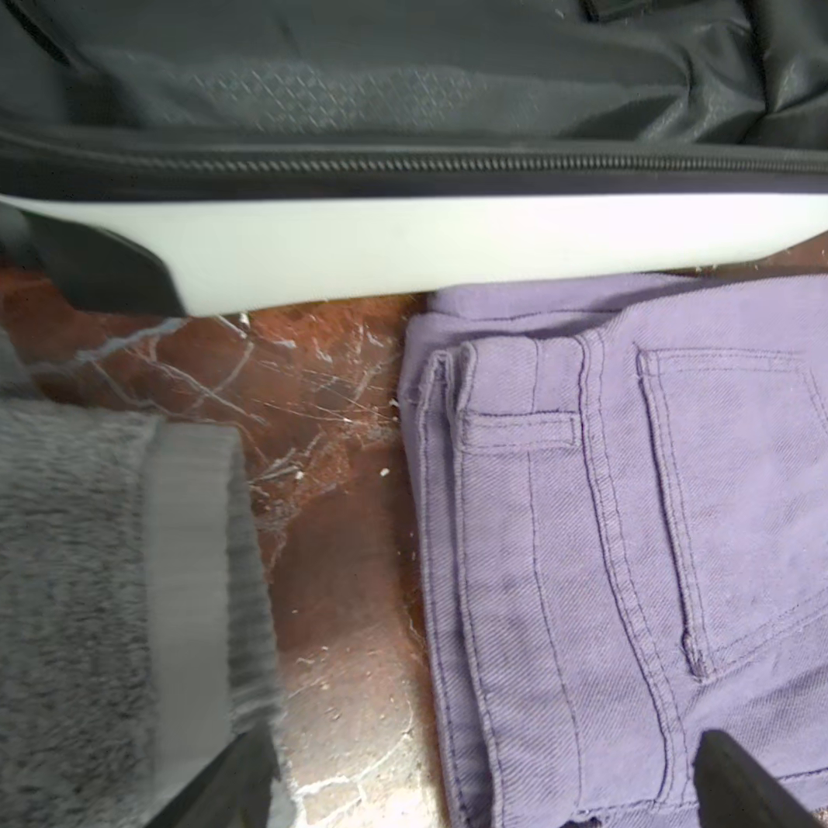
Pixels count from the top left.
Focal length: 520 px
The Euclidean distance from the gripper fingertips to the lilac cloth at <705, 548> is 16.0 centimetres.
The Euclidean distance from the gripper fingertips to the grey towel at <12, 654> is 10.8 centimetres.
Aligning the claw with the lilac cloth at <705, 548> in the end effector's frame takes 9.6 centimetres to the right and 4.2 centimetres down.
